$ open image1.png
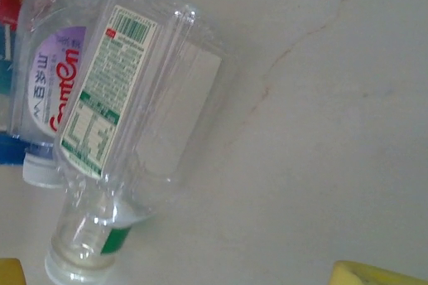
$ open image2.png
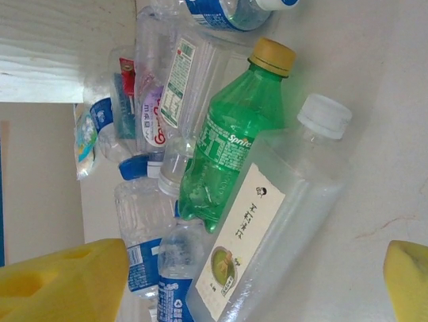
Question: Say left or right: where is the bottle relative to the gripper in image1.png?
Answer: Left

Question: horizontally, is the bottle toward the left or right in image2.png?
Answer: Right

